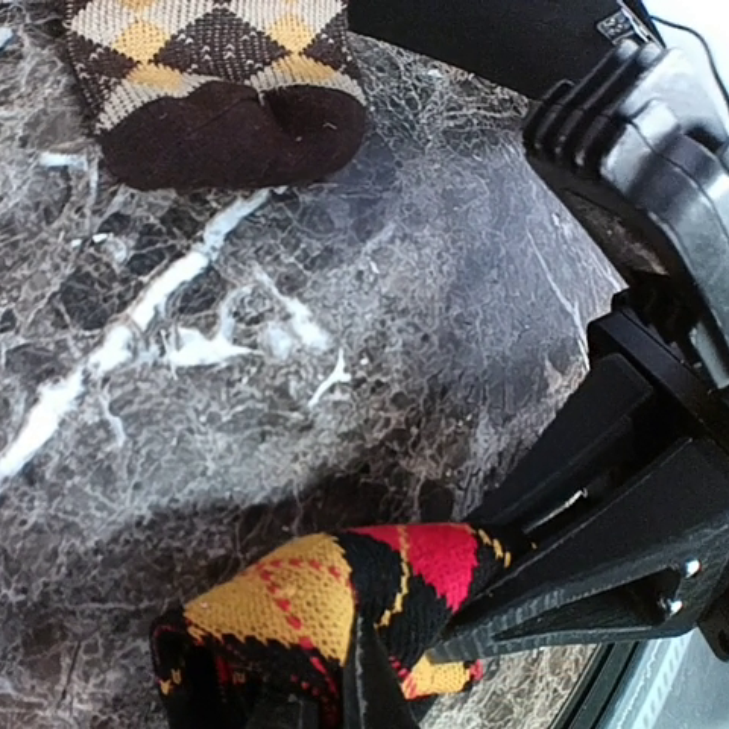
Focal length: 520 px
<question>Which of the marble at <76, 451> or the sock at <234, 94> does not have the other one to its left, from the camera's view?
a) the sock
b) the marble</question>
<answer>b</answer>
<question>Once the photo is flipped left to right, which side of the frame holds the marble, right or left?
a) left
b) right</question>
<answer>b</answer>
